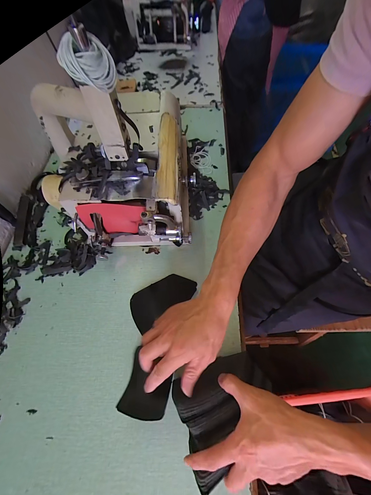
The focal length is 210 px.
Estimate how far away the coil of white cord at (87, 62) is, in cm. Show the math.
Edges: (63, 34), (113, 90)
Actual size ≈ 9.1 cm
Size in the image = √((113 − 63)² + (90 − 34)²) = 75 px
Distance from the camera = focal length × actual size / size in the image = 210 × 9.1 / 75 = 25.5 cm
